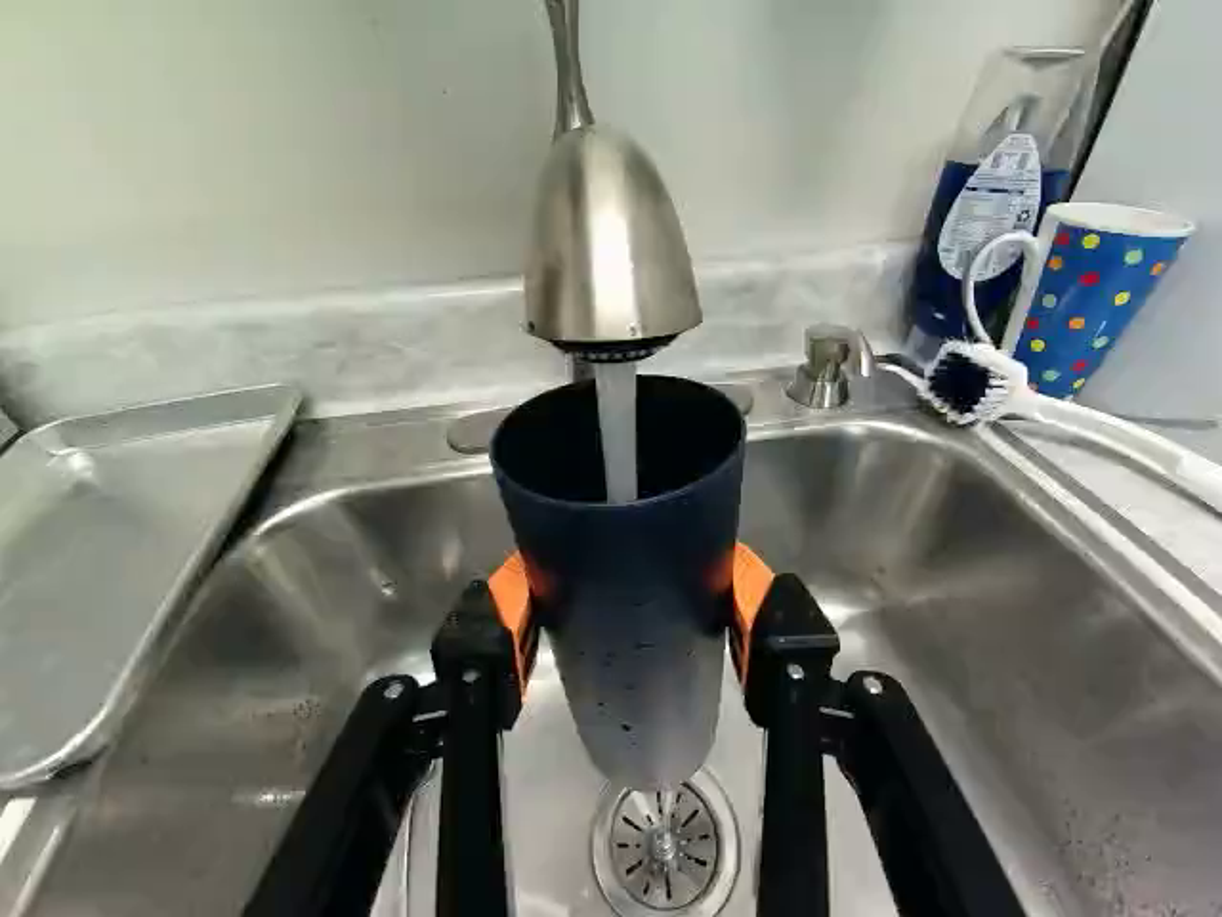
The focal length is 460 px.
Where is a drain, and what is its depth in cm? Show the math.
Location: (663, 851)
Edges: (592, 844), (737, 844)
Span in pixels = 737 − 592 = 145 px
Physical span ≈ 11.1 cm
Distance = focal length × physical span / span in pixels = 460 × 11.1 / 145 = 35.2 cm
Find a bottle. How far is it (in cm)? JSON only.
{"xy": [1020, 132], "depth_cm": 33.2}
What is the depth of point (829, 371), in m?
0.386
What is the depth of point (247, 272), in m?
0.368
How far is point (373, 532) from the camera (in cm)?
35.3
